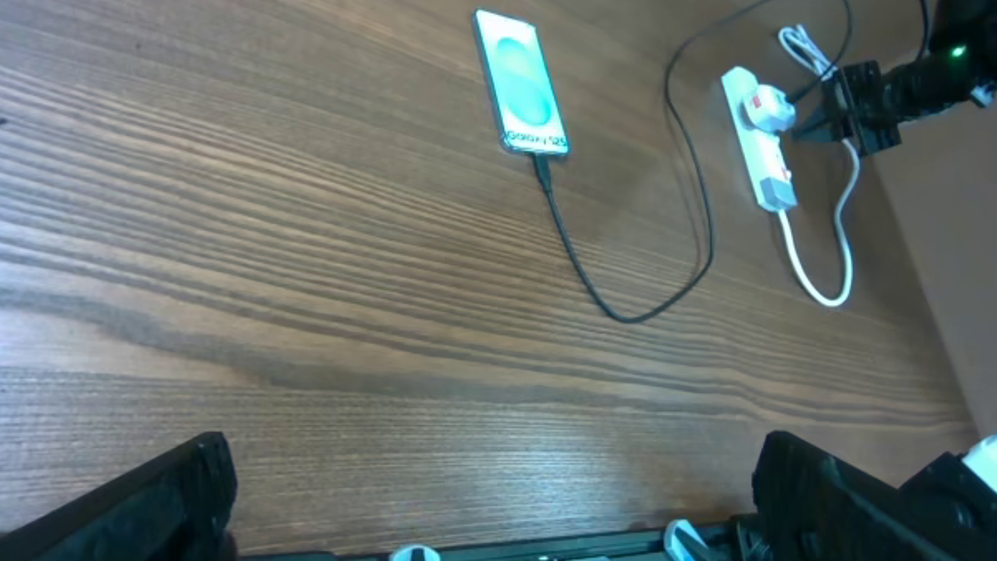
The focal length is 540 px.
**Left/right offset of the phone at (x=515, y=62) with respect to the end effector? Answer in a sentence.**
The side-to-side move that centers the gripper on the phone at (x=515, y=62) is 0.014 metres to the right.

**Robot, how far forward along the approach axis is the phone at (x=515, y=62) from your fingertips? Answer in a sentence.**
Depth-wise, along the approach, the phone at (x=515, y=62) lies in front of the fingers by 0.445 metres.

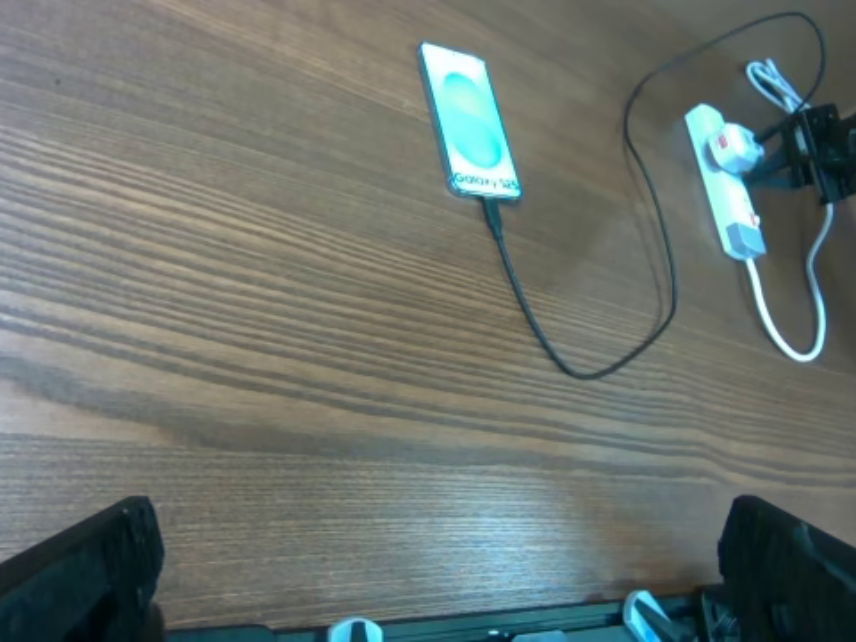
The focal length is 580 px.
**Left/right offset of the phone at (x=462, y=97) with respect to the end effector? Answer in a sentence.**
The side-to-side move that centers the gripper on the phone at (x=462, y=97) is 0.014 metres to the right.

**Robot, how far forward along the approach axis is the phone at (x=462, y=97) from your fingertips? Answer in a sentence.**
Depth-wise, along the approach, the phone at (x=462, y=97) lies in front of the fingers by 0.447 metres.

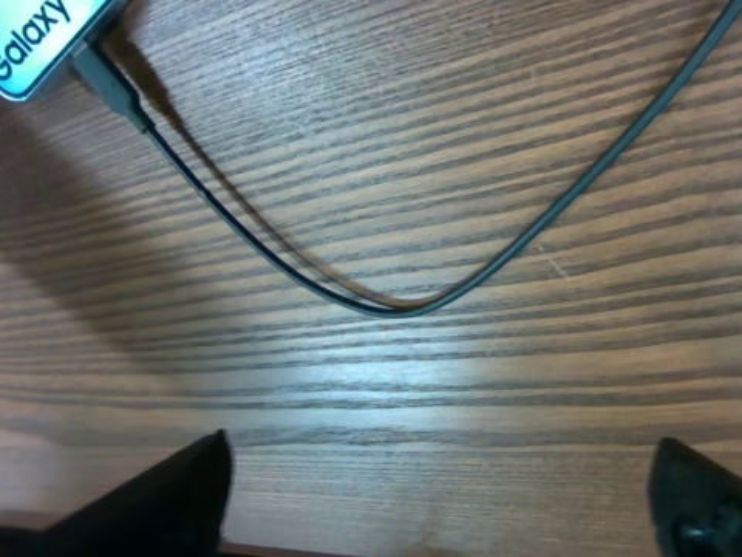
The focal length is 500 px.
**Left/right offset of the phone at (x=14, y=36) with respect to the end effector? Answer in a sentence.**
The side-to-side move that centers the gripper on the phone at (x=14, y=36) is 0.163 metres to the left.

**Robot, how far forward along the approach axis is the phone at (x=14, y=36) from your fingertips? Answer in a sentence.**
Depth-wise, along the approach, the phone at (x=14, y=36) lies in front of the fingers by 0.137 metres.

